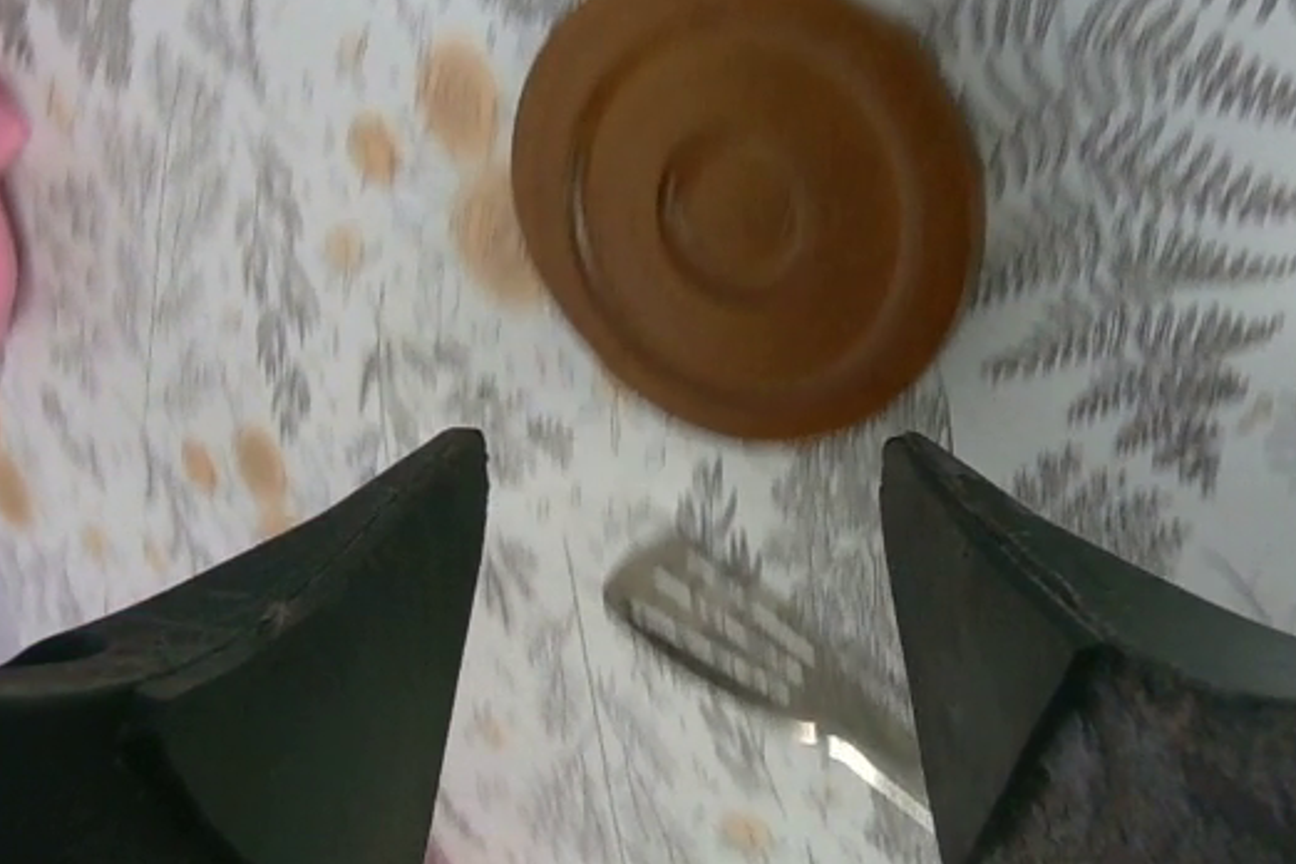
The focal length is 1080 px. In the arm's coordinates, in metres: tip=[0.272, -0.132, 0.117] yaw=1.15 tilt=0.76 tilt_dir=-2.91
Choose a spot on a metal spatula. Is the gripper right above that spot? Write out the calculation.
Metal spatula: at (703, 614)
Where the gripper would land: (917, 300)
Offset right in the picture ~ -0.065 m
Offset up in the picture ~ -0.106 m
Picture right, in the arm's axes = (cos(yaw), sin(yaw)) = (cos(1.15), sin(1.15)) = (0.408, 0.913)
Picture up, in the arm's axes = (-sin(yaw), cos(yaw)) = (-0.913, 0.408)
Move = offset right * picture right + offset up * picture up = -0.065 * (0.408, 0.913) + (-0.106) * (-0.913, 0.408) = (0.070, -0.103) m
New position = tip + move = (0.272, -0.132) + (0.070, -0.103) = (0.342, -0.235) m
Distance to move = sqrt(0.070**2 + (-0.103)**2) = 0.125 m
Lined up (within 0.02 m)? 0.125 >= 0.02, so no
